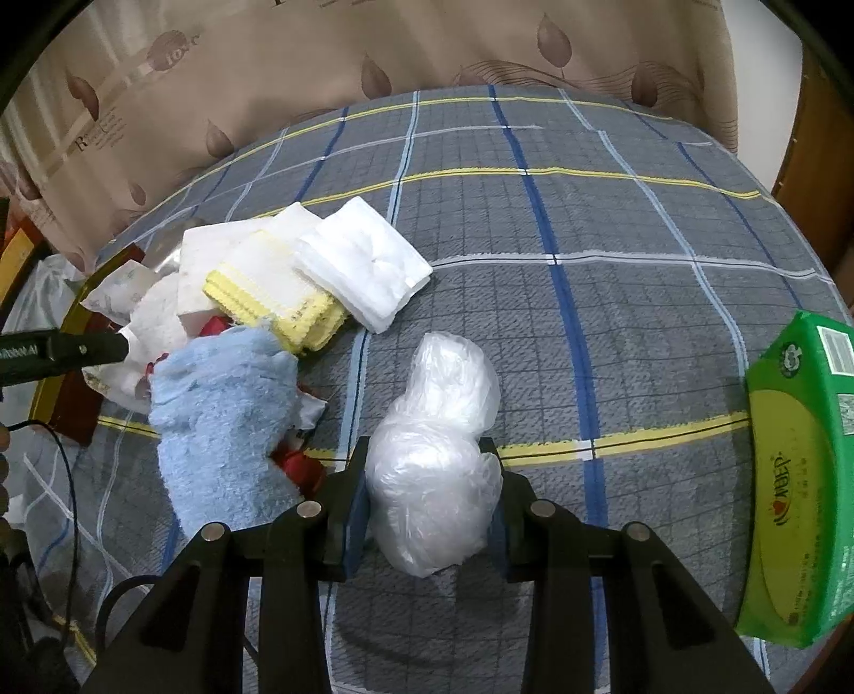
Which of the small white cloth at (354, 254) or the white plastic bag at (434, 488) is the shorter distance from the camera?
white plastic bag
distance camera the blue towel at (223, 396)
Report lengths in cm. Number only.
10.2
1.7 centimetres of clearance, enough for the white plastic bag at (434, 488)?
nope
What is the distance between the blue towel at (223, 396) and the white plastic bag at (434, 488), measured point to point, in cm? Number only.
7.9
